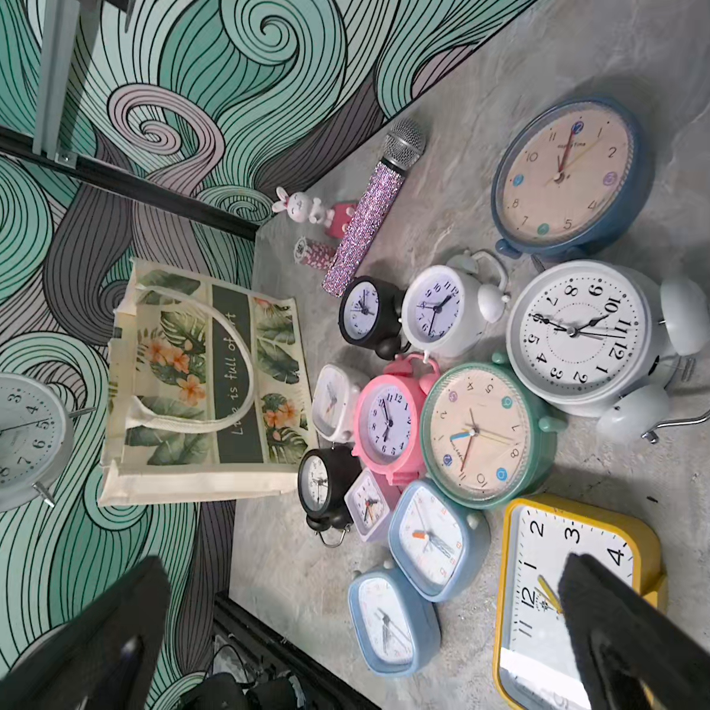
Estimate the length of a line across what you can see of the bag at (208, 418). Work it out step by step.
Real size ≈ 31.4 cm
Endpoints: (202, 500), (219, 280)
Apparent size = √((219 − 202)² + (500 − 280)²) = 221 px
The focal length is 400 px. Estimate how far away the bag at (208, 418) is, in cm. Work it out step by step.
Depth = focal length × real size ÷ apparent size = 400 × 31.4 ÷ 221 = 56.8 cm
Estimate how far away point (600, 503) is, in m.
0.32
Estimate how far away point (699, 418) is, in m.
0.25
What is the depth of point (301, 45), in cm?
52.2
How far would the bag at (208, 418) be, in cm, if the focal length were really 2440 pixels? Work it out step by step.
Depth = focal length × real size ÷ apparent size = 2440 × 31.4 ÷ 221 = 346.7 cm
